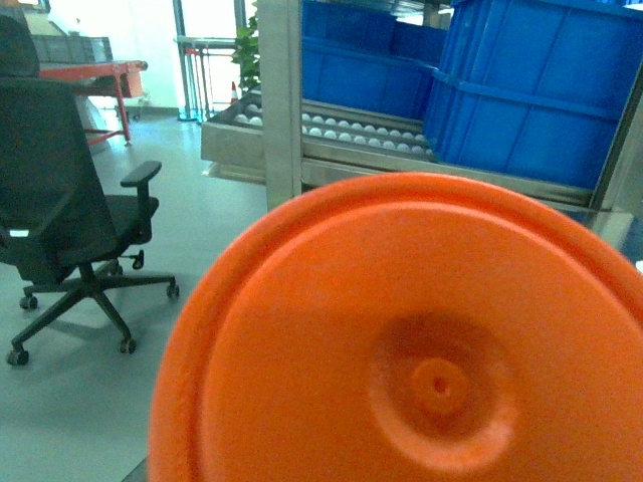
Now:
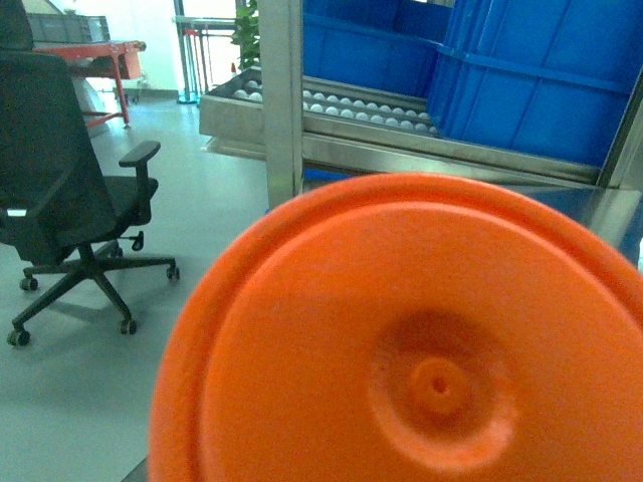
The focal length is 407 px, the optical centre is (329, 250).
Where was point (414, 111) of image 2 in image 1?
[411, 133]
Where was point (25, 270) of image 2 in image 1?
[25, 289]
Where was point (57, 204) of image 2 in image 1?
[59, 224]
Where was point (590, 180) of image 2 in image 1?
[582, 202]
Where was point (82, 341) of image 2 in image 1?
[82, 361]
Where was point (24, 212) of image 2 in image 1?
[26, 232]
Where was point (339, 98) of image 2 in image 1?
[337, 121]
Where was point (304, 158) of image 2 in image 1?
[303, 182]
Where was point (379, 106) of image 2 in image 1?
[376, 129]
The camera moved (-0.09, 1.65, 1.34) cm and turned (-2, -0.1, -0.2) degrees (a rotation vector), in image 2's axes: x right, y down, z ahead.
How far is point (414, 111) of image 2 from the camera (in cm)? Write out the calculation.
Match in image 1: (411, 133)
Lens distortion: small
Corrected for the turn = (411, 133) rotated by (2, 0.1, 0.2) degrees = (413, 118)
Parallax in y = 118 - 111 = 7 px, too small to triangulate
Estimated depth: about 111.9 cm
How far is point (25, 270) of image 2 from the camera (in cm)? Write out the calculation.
Match in image 1: (25, 289)
Lens distortion: small
Corrected for the turn = (25, 289) rotated by (2, 0.1, 0.2) degrees = (27, 274)
Parallax in y = 274 - 270 = 4 px, too small to triangulate
Estimated depth: about 171.8 cm
